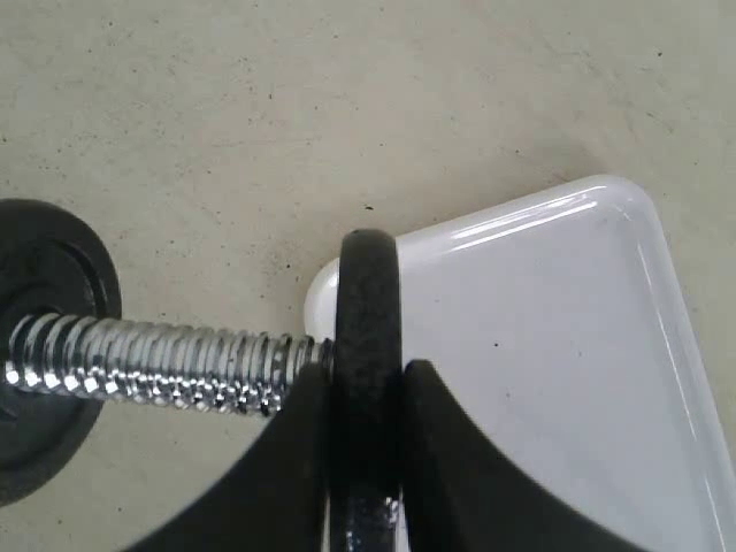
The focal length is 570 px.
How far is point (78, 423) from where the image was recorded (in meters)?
0.20

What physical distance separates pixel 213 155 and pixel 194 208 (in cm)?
2.7

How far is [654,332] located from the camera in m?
0.31

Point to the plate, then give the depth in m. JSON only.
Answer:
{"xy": [529, 334], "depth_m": 0.300}

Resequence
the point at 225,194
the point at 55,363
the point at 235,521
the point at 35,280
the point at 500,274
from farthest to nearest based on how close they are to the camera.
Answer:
the point at 500,274 > the point at 225,194 > the point at 35,280 > the point at 55,363 > the point at 235,521

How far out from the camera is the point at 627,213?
1.027ft

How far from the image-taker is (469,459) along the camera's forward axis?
0.263 ft

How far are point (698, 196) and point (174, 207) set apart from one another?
0.28m

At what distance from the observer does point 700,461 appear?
31.5 cm

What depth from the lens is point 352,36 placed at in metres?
0.29

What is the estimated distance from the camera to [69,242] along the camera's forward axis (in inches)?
7.48

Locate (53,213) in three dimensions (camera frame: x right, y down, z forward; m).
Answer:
(-0.100, -0.012, 0.183)

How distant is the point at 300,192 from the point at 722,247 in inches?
9.43

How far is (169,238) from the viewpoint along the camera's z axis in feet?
0.89

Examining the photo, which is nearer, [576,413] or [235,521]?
[235,521]

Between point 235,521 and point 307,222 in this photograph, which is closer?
point 235,521

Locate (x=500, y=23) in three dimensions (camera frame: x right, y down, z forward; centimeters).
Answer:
(7.2, -12.2, 30.5)

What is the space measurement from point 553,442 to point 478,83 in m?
0.19
